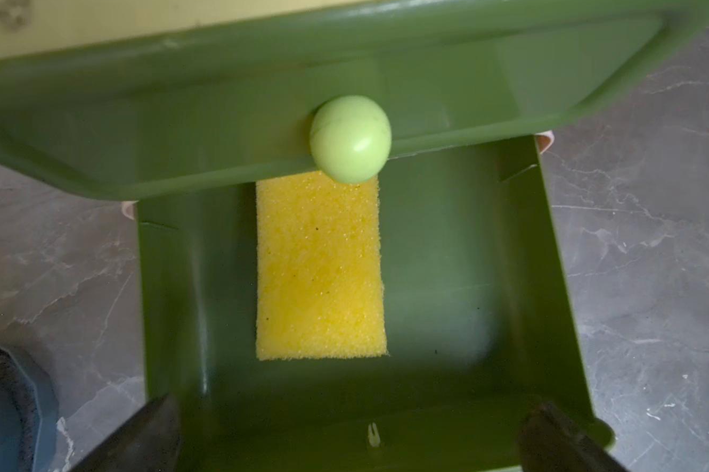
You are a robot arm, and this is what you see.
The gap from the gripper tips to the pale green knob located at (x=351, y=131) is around 0.071 metres.
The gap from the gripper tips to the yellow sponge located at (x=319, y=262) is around 0.100 metres.
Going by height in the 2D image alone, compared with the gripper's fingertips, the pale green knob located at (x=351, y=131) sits higher.
